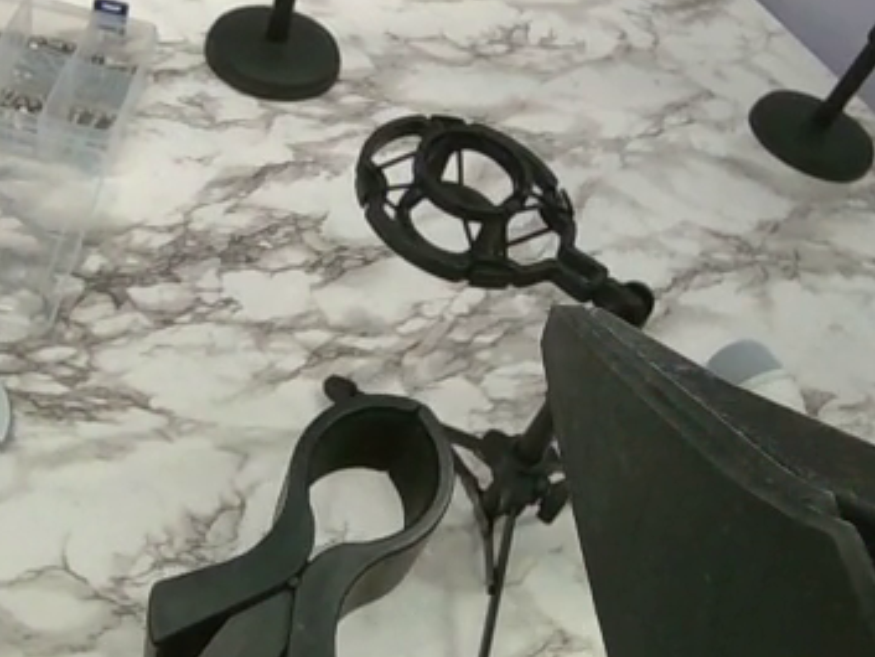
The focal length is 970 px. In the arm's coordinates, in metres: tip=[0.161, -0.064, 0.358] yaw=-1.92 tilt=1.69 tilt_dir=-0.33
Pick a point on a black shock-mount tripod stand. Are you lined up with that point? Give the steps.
Black shock-mount tripod stand: at (499, 236)
Where the gripper would land, going straight down: (184, 646)
Offset right in the image ≈ 0.117 m
Offset up in the image ≈ 0.192 m
Image right, in the arm's axes = (cos(yaw), sin(yaw)) = (cos(-1.92), sin(-1.92)) = (-0.342, -0.940)
Image up, in the arm's axes = (-sin(yaw), cos(yaw)) = (0.940, -0.342)
Move = offset right · image right + offset up · image up = 0.117 · (-0.342, -0.940) + 0.192 · (0.940, -0.342) = (0.140, -0.176) m
Goal = tip + move = (0.161, -0.064) + (0.140, -0.176) = (0.301, -0.240) m
Length of the move = √(0.140² + (-0.176)²) = 0.225 m
Lined up (within 0.02 m)? 0.225 ≥ 0.02, so no
